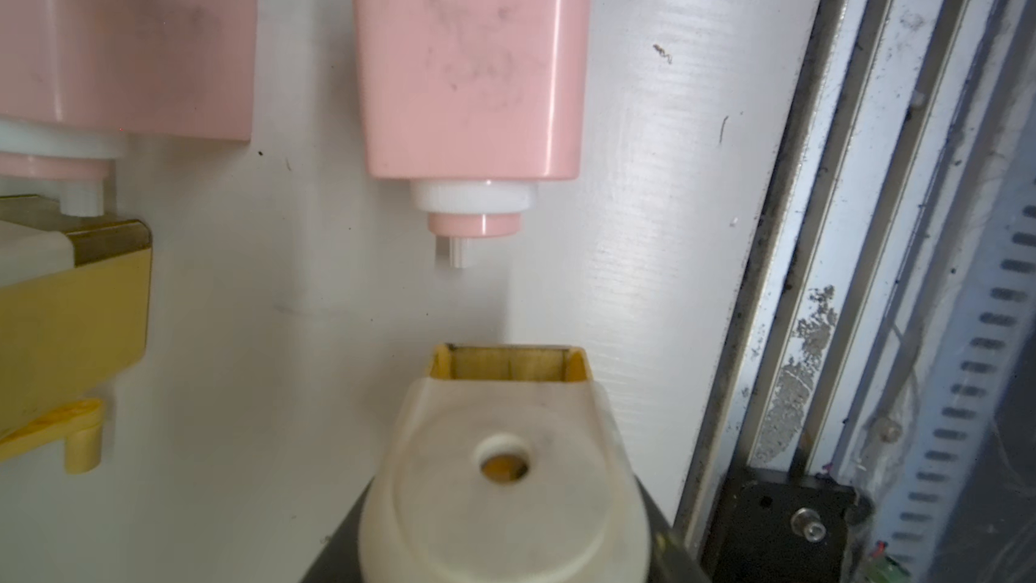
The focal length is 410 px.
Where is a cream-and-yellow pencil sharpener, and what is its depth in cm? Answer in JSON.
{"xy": [501, 488], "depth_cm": 6.6}
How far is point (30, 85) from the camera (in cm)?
8.8
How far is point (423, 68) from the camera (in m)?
0.087
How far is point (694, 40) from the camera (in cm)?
16.0
